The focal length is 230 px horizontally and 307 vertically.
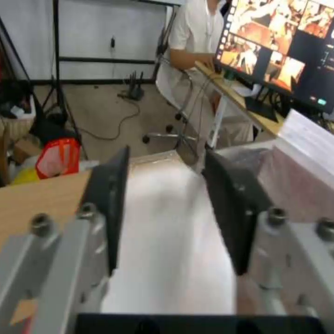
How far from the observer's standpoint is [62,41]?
2399 millimetres

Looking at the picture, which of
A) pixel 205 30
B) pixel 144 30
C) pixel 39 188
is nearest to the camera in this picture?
pixel 39 188

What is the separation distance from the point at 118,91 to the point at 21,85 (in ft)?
3.755

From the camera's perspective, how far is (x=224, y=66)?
1.211 m

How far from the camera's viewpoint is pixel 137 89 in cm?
288.5

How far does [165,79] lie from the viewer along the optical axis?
1915mm

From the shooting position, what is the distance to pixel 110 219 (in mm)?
84

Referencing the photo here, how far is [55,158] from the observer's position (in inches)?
55.69

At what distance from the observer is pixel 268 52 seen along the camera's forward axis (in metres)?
1.148

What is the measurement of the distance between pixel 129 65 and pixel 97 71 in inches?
17.19

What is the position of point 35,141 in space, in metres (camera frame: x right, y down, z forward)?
(-1.021, -0.150, 1.656)

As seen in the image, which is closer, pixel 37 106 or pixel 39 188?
pixel 39 188

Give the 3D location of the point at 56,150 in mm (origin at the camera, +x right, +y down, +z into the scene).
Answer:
(-716, -78, 1405)

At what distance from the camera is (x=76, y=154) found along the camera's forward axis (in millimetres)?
1460

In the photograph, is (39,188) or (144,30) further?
(144,30)

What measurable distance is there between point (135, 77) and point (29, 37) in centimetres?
127.3

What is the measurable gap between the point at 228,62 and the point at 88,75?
6.695 ft

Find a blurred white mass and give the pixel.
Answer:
(167, 241)
